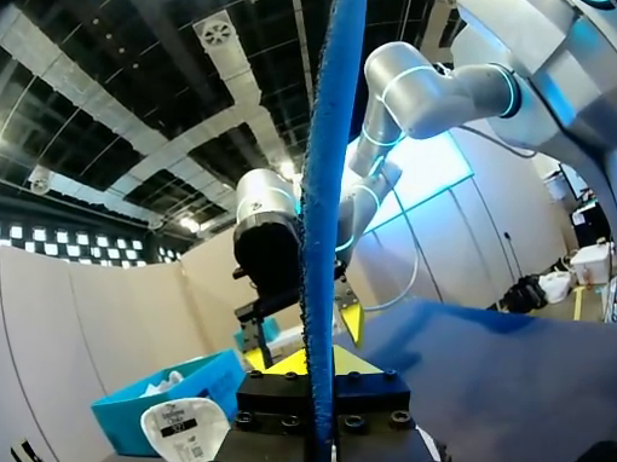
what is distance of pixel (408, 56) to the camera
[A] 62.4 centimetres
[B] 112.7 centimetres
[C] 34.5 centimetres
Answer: [C] 34.5 centimetres
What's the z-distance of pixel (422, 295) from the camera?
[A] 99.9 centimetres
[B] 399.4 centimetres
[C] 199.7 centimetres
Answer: [C] 199.7 centimetres
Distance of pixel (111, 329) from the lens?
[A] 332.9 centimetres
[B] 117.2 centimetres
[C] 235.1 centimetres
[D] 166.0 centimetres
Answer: [D] 166.0 centimetres
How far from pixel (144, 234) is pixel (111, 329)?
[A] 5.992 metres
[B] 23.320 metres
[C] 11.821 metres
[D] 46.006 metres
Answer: [A] 5.992 metres
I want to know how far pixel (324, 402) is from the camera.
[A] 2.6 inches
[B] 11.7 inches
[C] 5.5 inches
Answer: [A] 2.6 inches
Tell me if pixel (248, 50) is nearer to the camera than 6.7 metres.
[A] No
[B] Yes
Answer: [B] Yes
